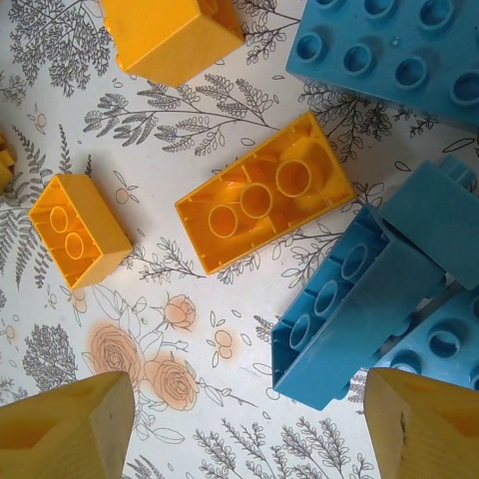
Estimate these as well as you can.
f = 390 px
**Which horizontal direction in the camera image points from the blue brick at pixel (x=437, y=57) toward the orange lego at pixel (x=291, y=180): right or left?**
Left.

**If a spotlight sweeping sideways lit the blue brick at pixel (x=437, y=57) first and then the orange lego at pixel (x=291, y=180), which way was it moving, left or right?**
Left.

